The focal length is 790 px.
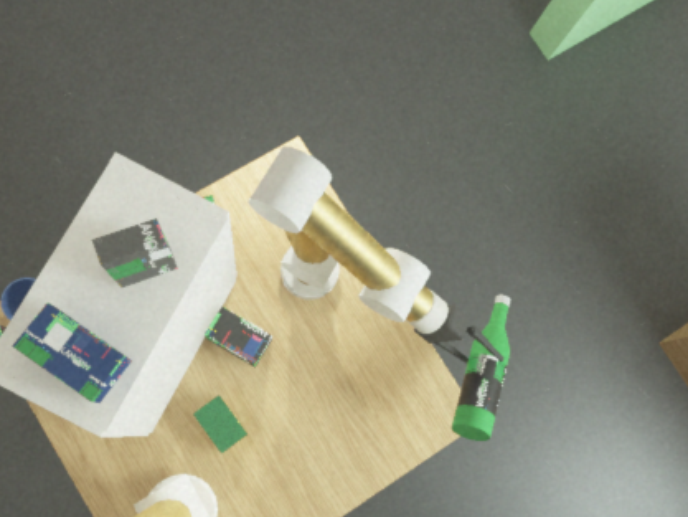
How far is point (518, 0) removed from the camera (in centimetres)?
257.2

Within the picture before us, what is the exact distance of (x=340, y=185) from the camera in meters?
2.369

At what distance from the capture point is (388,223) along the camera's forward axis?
7.740ft

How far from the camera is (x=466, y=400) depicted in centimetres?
149.5

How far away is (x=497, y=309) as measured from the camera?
5.279 feet

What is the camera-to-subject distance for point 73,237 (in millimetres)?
1146

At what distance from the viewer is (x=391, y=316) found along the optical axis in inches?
55.35

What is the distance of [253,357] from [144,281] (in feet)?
1.444

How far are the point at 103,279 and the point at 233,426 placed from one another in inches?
20.57

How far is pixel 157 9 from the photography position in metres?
2.428

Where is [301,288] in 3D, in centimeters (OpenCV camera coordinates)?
(-8.8, 6.2, 162.5)

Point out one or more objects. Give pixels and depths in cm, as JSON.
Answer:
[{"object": "sponge", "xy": [220, 423], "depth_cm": 154.4}, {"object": "box", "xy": [136, 253], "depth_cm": 99.3}, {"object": "bottle", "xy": [484, 380], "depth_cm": 150.5}]

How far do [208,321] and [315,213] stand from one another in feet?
1.449

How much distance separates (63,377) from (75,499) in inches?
47.87

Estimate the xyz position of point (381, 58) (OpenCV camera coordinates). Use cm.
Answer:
(11.9, -62.3, 247.4)
